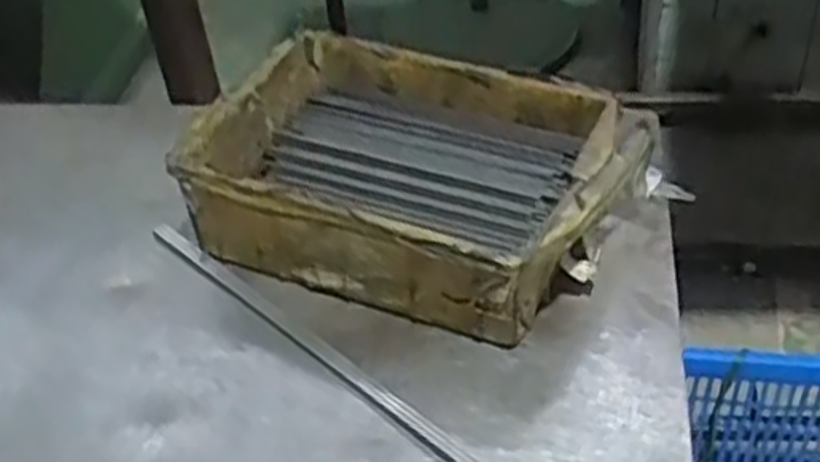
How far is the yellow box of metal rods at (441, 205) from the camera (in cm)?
64.4
